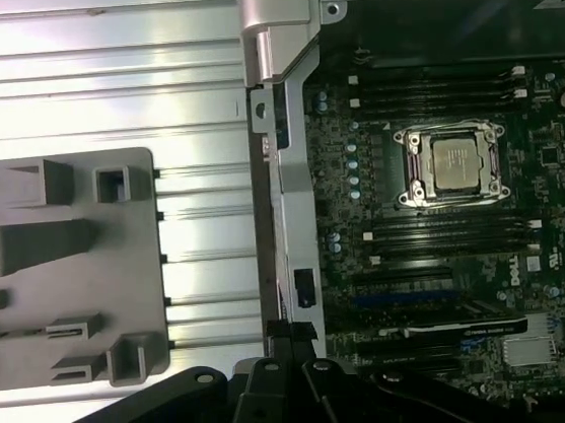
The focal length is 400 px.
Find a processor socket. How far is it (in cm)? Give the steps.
Position in the image: (453, 158)
Edge pixels: (407, 167), (499, 161)
Size in the image = sqrt((499 - 407)^2 + (167 - 161)^2) = 92 px
Physical size ≈ 8.4 cm
Distance from the camera = focal length * physical size / size in the image = 400 * 8.4 / 92 = 36.5 cm
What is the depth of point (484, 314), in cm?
29.3
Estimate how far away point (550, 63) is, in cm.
36.6
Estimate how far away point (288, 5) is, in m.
0.211
